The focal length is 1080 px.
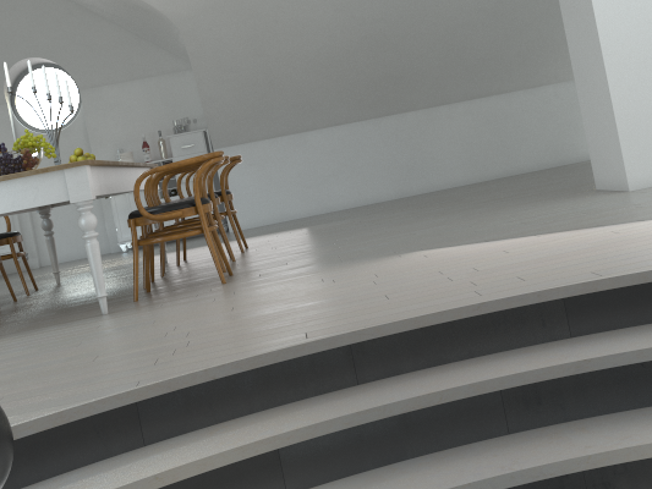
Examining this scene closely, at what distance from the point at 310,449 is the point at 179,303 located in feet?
8.02

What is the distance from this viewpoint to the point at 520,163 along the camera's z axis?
38.8 ft

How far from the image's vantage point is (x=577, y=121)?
38.8 feet

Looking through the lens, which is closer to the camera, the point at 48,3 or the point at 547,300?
the point at 547,300

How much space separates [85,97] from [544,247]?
855cm

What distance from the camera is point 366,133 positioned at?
1174 centimetres

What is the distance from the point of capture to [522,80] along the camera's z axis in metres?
11.6

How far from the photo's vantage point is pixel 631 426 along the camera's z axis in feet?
10.2

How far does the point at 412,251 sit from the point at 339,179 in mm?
6057

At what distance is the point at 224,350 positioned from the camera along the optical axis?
3.71m

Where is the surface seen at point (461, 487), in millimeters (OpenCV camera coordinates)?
(358, 634, 2906)

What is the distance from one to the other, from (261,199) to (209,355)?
8113mm

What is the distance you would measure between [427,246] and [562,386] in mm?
2630

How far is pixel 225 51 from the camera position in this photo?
10.4 m

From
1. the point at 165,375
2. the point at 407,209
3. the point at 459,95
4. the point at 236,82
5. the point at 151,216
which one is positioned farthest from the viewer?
the point at 459,95

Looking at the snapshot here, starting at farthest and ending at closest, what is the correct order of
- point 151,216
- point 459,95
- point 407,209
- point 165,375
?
point 459,95, point 407,209, point 151,216, point 165,375

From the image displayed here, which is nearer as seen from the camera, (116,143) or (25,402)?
(25,402)

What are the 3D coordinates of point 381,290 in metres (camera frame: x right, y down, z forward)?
(0.22, 0.18, 4.42)

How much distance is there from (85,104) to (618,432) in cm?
1008

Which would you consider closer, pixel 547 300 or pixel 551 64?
pixel 547 300

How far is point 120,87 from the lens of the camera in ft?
40.3

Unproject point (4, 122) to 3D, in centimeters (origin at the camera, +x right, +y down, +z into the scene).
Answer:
(-359, -137, 1224)

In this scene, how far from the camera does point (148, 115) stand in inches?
485
